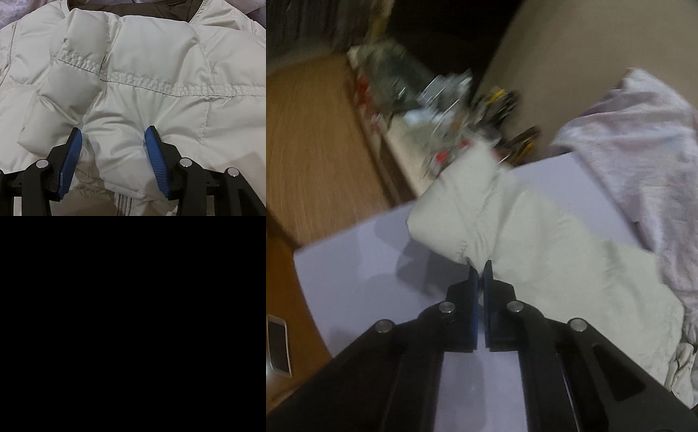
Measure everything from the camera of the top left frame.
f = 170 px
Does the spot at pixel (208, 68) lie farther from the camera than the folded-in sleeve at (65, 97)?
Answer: yes
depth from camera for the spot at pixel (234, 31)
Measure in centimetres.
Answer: 14.9 cm
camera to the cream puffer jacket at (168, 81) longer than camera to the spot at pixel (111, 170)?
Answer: yes
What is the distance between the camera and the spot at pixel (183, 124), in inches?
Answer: 4.9 in
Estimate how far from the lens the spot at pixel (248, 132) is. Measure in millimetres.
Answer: 110 mm
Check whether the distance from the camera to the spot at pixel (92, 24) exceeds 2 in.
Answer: yes
